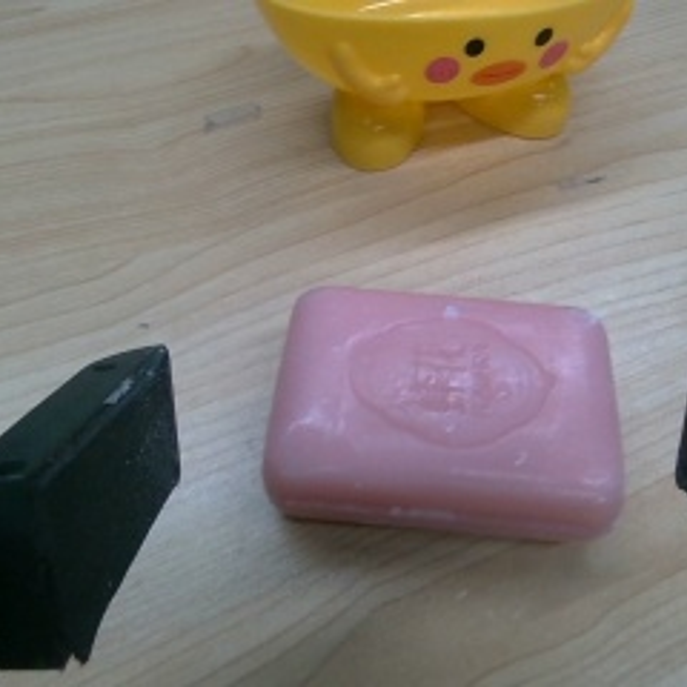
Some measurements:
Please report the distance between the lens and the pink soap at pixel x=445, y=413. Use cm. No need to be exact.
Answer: 13 cm.
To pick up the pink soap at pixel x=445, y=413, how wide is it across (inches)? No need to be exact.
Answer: 2 in.
